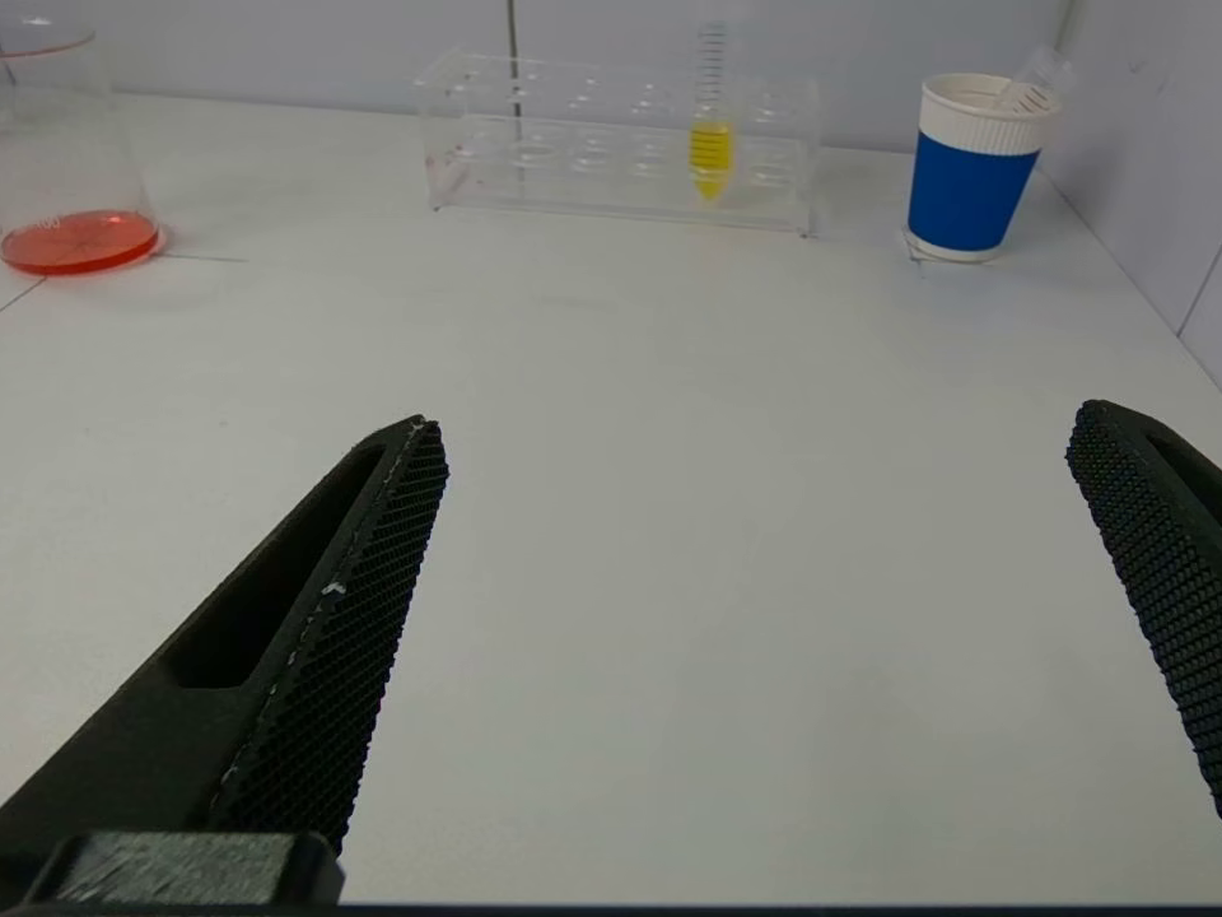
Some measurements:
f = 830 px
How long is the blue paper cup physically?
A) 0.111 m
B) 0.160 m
A

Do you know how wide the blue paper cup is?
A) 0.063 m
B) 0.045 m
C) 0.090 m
A

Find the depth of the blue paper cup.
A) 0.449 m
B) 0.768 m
A

